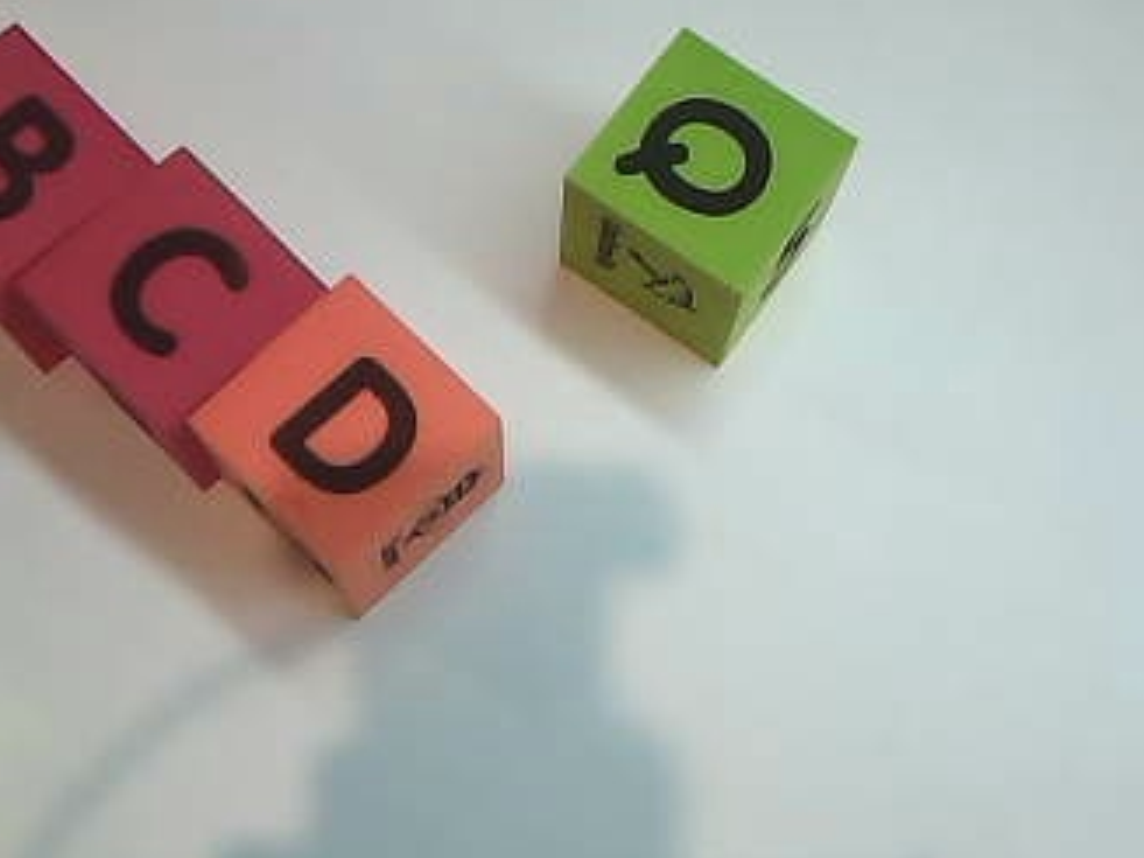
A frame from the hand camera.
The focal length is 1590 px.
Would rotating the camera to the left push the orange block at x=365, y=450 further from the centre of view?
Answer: No
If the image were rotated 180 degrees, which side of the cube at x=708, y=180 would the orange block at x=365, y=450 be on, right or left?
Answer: Right
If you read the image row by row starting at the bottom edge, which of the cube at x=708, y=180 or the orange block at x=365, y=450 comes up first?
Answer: The orange block
